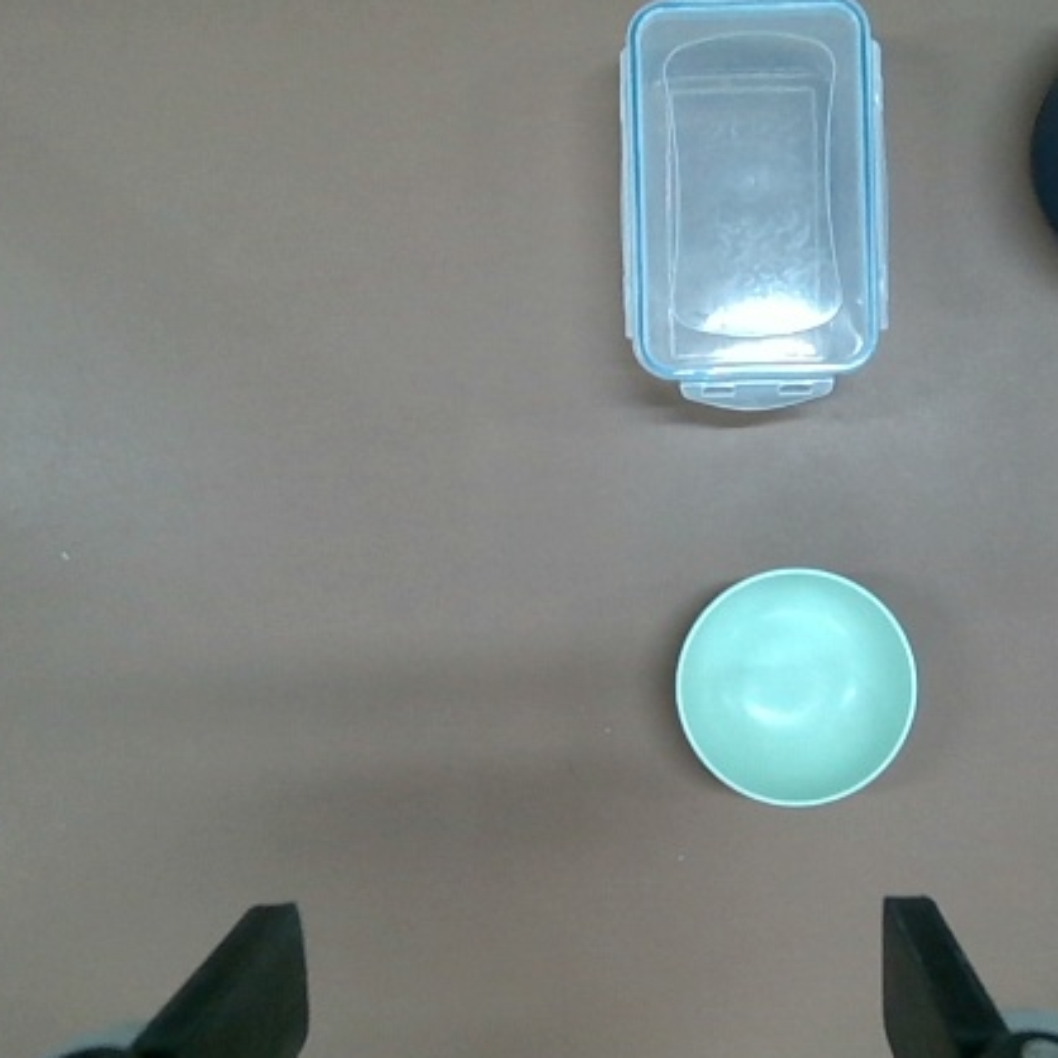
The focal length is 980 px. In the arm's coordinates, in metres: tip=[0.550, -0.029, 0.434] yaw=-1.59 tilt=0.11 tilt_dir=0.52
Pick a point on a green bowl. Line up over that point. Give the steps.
Green bowl: at (796, 672)
Where the gripper would land: (674, 640)
Gap right in the image ≈ 0.073 m
Gap up in the image ≈ -0.019 m
Image right, in the arm's axes = (cos(yaw), sin(yaw)) = (cos(-1.59), sin(-1.59)) = (-0.019, -1.000)
Image up, in the arm's axes = (-sin(yaw), cos(yaw)) = (1.000, -0.019)
Move = gap right * image right + gap up * image up = 0.073 * (-0.019, -1.000) + (-0.019) * (1.000, -0.019) = (-0.020, -0.073) m
Target = tip + move = (0.550, -0.029) + (-0.020, -0.073) = (0.530, -0.102) m
Distance to move = sqrt((-0.020)^2 + (-0.073)^2) = 0.076 m
Already lined up (within 0.02 m)? 0.076 >= 0.02, so no
